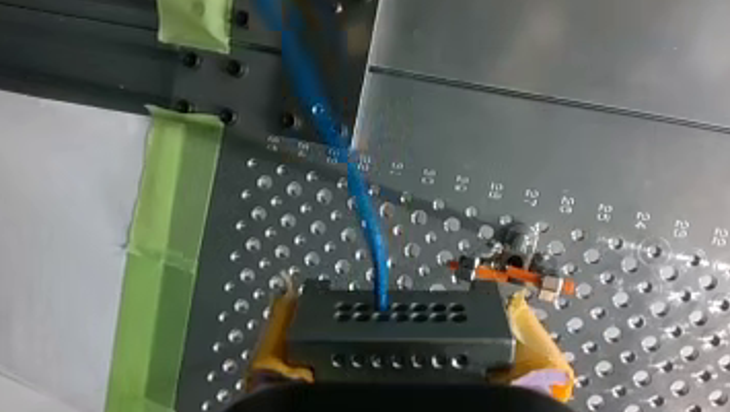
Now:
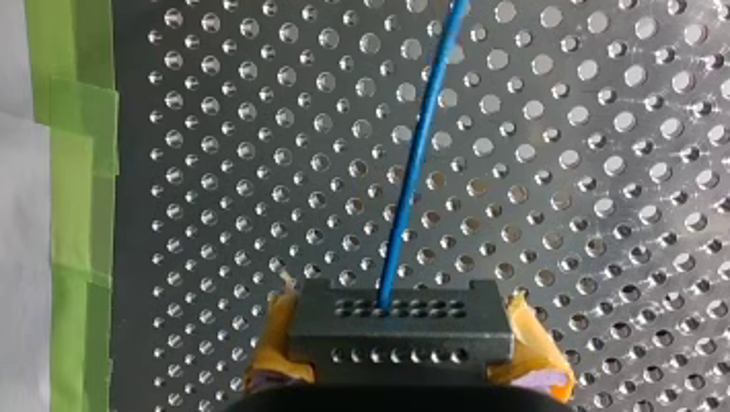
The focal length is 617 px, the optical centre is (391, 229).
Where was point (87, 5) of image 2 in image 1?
[164, 345]
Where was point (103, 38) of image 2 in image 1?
[172, 371]
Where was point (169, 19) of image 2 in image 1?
[226, 366]
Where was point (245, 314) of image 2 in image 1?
out of view
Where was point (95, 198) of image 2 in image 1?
out of view
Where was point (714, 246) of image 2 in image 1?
out of view
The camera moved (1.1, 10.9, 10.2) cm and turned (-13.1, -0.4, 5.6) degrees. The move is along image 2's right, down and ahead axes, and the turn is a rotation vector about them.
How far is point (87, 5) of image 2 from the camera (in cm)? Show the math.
In image 1: (164, 345)
Lens distortion: small
With the camera's turn undone = (164, 345) rotated by (13.1, 0.4, -5.6) degrees = (179, 224)
Disparity in y = 224 - 5 = 219 px
Pixels from centre = 224 - 229 = -5 px
Depth = (focal length * move down - pixels from centre * move ahead) / disparity = (617 * 10.9 - (-5) * 10.2) / 219 = (6725.3 - (-51)) / 219 = 6776.3 / 219 = 30.9 cm
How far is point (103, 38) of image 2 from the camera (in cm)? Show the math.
In image 1: (172, 371)
Lens distortion: small
With the camera's turn undone = (172, 371) rotated by (13.1, 0.4, -5.6) degrees = (191, 247)
Disparity in y = 247 - 38 = 209 px
Pixels from centre = 247 - 229 = 18 px
Depth = (focal length * move down - pixels from centre * move ahead) / disparity = (617 * 10.9 - 18 * 10.2) / 209 = (6725.3 - 183.6) / 209 = 6541.7 / 209 = 31.3 cm
